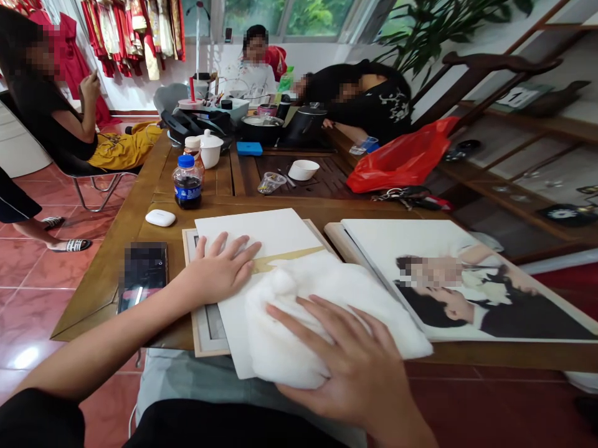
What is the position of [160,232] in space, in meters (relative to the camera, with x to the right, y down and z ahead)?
(-0.265, 0.024, 0.345)

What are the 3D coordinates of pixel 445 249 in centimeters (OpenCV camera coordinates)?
(23.0, 6.3, 51.3)

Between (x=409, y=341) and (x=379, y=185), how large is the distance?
571 mm

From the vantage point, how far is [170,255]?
0.316m

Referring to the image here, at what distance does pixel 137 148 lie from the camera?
0.829 metres

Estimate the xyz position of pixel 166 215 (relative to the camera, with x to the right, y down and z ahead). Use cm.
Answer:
(-25.5, -2.5, 35.5)

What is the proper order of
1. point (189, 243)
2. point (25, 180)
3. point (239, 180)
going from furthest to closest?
point (25, 180)
point (239, 180)
point (189, 243)

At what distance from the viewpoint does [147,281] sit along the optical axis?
24.9cm

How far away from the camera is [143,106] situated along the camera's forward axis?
7.845 feet

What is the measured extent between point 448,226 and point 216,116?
76.8 cm

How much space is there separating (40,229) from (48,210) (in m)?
0.530

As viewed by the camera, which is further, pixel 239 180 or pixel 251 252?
pixel 239 180

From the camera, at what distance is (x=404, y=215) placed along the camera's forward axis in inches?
26.33

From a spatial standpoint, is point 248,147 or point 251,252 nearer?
point 251,252

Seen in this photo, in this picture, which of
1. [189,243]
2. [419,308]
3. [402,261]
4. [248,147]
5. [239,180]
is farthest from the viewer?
[248,147]

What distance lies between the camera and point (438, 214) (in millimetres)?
746

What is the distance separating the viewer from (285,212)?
1.401 ft

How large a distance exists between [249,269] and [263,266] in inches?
1.28

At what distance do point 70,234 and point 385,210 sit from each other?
1.566 m

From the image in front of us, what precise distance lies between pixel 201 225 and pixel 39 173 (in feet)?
8.450

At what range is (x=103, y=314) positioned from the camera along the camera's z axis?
19.7 cm

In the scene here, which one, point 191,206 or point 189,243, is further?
point 191,206

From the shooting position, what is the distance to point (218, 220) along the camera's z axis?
13.87 inches
